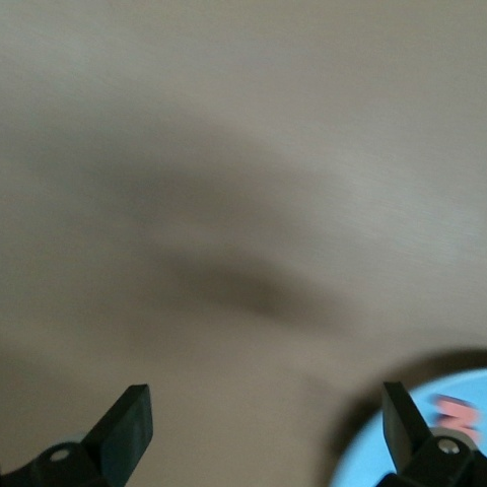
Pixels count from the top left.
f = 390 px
If the gripper sweeps from the far left of the camera view to the far right, does it pass the red letter at (459, 416) before or after passing its current position?
after
A vertical line starts at the photo's centre and slides sideways. To reach a side edge without ever crossing the red letter at (459, 416), which way should it slide, left or right?
left
